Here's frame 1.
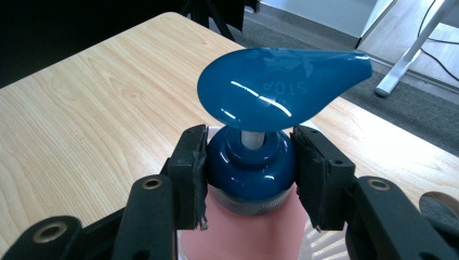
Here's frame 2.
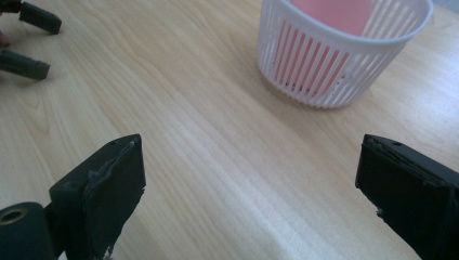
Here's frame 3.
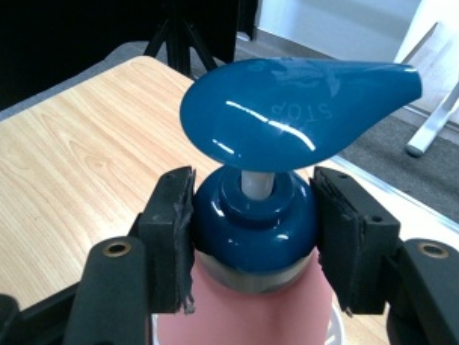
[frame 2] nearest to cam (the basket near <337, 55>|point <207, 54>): the basket near <337, 55>
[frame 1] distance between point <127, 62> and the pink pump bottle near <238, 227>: 379 millimeters
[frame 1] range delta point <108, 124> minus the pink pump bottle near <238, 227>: 220 millimeters
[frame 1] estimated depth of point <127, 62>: 394 millimeters
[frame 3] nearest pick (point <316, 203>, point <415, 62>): point <316, 203>
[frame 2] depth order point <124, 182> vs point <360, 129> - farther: point <360, 129>
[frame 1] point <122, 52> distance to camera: 410 millimeters
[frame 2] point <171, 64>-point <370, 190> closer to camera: point <370, 190>
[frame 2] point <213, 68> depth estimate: 274 millimeters
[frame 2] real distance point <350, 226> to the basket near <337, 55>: 131 millimeters
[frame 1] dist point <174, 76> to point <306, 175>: 321 millimeters
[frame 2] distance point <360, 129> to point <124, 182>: 222 millimeters
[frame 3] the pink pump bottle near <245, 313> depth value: 95 millimeters
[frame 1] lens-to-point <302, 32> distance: 1534 millimeters
